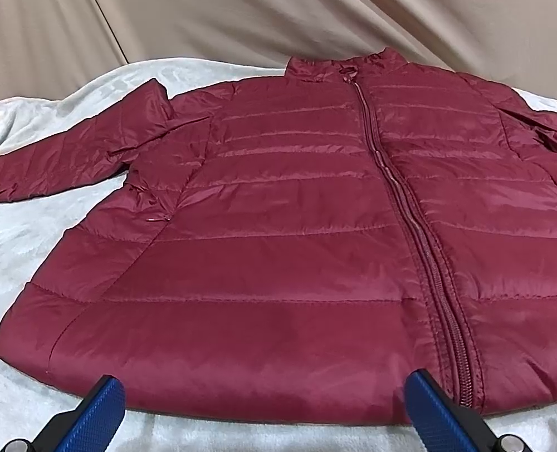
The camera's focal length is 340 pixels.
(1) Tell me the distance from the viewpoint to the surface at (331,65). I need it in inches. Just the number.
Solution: 20.4
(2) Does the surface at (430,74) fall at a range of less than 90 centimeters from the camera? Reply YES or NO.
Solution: YES
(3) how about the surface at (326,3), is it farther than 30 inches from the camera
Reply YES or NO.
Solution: NO
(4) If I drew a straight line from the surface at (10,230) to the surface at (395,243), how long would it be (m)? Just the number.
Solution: 0.395
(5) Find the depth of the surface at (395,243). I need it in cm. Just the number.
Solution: 19.0
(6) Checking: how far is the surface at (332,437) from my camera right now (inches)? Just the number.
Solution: 4.6
